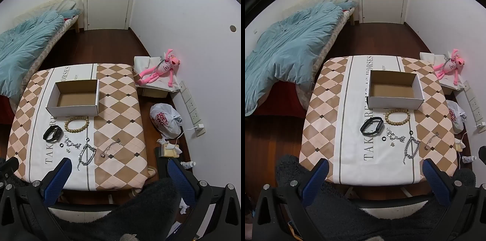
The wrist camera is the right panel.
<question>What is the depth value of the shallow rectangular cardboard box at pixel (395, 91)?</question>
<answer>Maybe 419 mm.</answer>
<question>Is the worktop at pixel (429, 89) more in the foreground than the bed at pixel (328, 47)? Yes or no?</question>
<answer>yes</answer>
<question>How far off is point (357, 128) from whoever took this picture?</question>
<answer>Its depth is about 370 mm.</answer>
